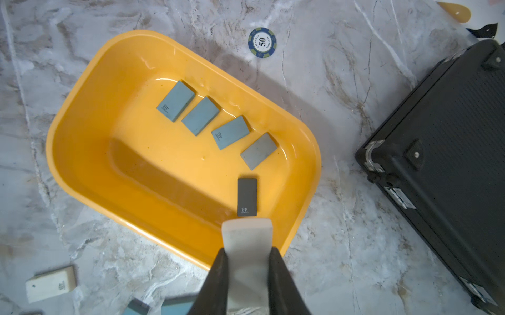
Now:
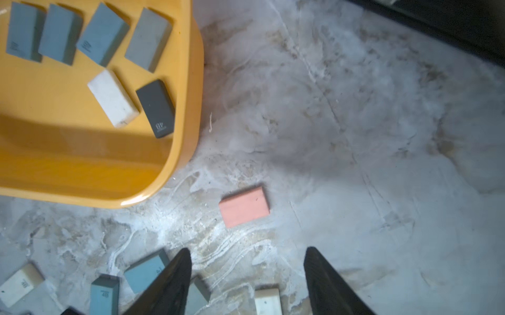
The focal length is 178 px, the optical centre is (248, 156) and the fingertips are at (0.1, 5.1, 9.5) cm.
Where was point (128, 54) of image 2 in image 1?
[243, 154]
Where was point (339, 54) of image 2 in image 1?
[363, 210]
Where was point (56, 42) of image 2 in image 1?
[197, 121]
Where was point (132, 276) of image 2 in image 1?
[165, 312]
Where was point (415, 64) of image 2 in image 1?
[399, 235]
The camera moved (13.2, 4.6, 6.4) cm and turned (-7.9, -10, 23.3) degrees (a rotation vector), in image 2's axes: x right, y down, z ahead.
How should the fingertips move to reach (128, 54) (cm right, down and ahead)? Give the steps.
In image 1: (243, 154)
Lens distortion: small
Without the rotation = (243, 154) rotated by (7.9, 10, -23.3) degrees = (268, 126)
Disparity in x = 268 - 128 = 140 px
Pixels from centre = 268 - 248 = 20 px
Depth = (focal length · move right - pixels from centre · move ahead) / disparity = (178 · 13.2 - 20 · 6.4) / 140 = (2349.6 - 128) / 140 = 2221.6 / 140 = 15.9 cm
Right of the camera ≈ -10.7 cm
Down from the camera ≈ -8.5 cm
From the fingertips = (right, down, depth) - fingertips = (-10.7, -8.5, 15.9) - (0.1, 5.1, 9.5) = (-10.8, -13.6, 6.4) cm
Between the fingers? no
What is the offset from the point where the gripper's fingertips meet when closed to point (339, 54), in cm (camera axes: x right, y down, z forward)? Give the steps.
In image 1: (363, 210)
Lens distortion: small
Without the rotation = (363, 210) rotated by (7.9, 10, -23.3) degrees = (420, 128)
Disparity in x = 420 - 339 = 81 px
Pixels from centre = 420 - 248 = 172 px
Depth = (focal length · move right - pixels from centre · move ahead) / disparity = (178 · 13.2 - 172 · 6.4) / 81 = (2349.6 - 1100.8) / 81 = 1248.8 / 81 = 15.4 cm
Right of the camera ≈ 7.9 cm
Down from the camera ≈ -8.3 cm
From the fingertips = (right, down, depth) - fingertips = (7.9, -8.3, 15.4) - (0.1, 5.1, 9.5) = (7.8, -13.4, 5.9) cm
Between the fingers? no
